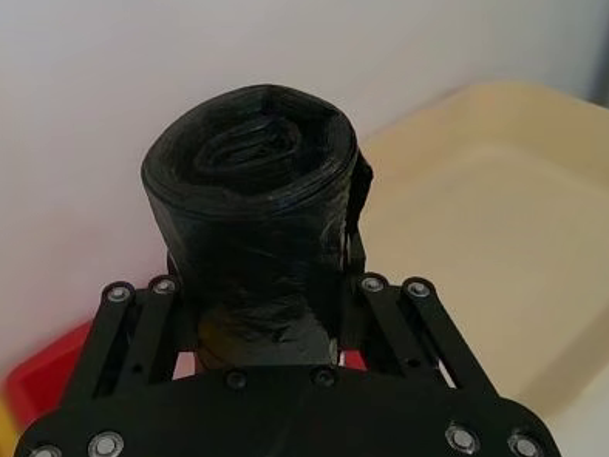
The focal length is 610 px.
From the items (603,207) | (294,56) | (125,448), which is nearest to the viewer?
(125,448)

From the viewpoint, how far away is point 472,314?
1.660ft

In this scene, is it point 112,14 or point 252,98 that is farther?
point 112,14

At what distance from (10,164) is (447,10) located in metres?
0.407

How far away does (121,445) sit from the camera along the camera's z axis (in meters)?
0.105

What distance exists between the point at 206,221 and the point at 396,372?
55 mm

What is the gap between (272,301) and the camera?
14.7cm

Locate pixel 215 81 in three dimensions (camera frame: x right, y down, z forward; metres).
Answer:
(-0.058, -0.096, 0.388)

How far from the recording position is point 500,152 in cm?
67.0

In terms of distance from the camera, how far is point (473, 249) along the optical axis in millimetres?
567

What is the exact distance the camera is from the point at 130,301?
150mm

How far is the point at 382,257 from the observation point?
55.6 cm

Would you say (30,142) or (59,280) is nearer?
(30,142)

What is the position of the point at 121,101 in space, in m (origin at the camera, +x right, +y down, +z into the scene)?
(-0.106, -0.074, 0.341)

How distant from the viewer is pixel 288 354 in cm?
15.8

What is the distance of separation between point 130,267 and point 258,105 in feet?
0.949

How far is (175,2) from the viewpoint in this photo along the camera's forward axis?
1.099 ft

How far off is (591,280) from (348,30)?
29.7 cm

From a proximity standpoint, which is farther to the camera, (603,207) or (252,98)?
(603,207)

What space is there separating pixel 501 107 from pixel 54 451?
625mm

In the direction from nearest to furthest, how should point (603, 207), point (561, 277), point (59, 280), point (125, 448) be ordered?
point (125, 448), point (59, 280), point (561, 277), point (603, 207)

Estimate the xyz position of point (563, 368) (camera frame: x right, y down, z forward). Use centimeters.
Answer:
(18.4, 9.9, 46.1)

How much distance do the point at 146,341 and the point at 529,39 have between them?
0.668 meters
